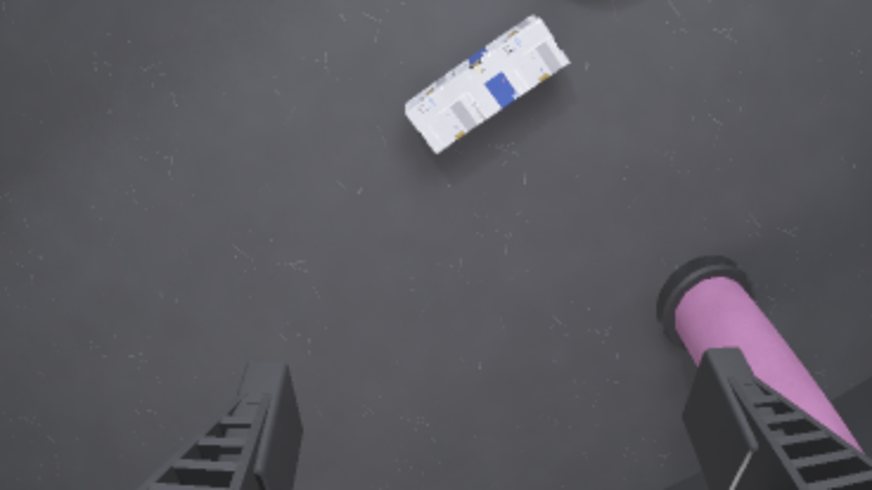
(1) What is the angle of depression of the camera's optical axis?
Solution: around 64°
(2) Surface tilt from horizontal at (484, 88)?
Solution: around 0°
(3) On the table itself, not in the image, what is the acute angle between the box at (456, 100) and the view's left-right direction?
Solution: around 36°
